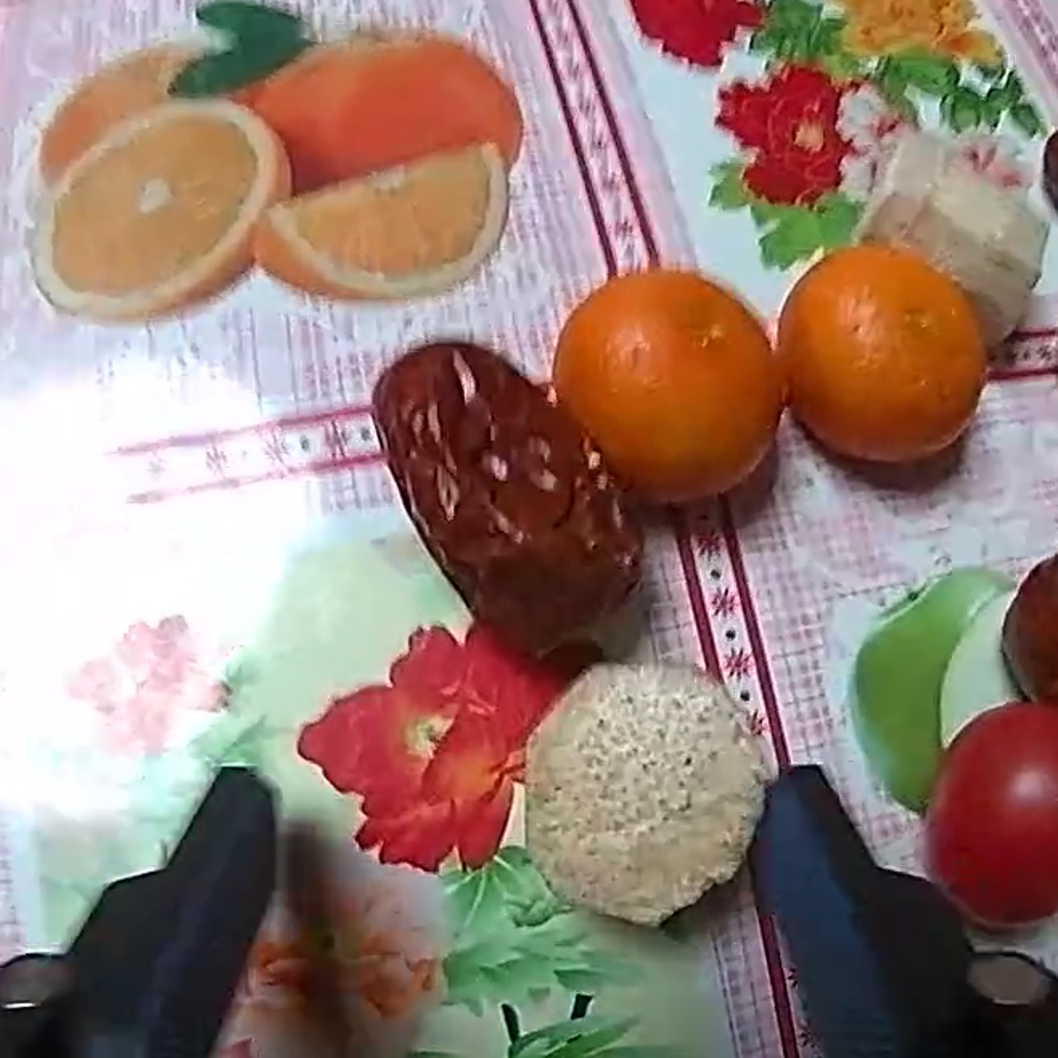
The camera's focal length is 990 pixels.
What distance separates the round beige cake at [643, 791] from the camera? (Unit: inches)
5
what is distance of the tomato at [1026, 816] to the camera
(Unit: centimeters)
12
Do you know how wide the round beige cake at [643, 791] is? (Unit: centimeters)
3
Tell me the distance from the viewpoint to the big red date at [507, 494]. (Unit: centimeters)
12
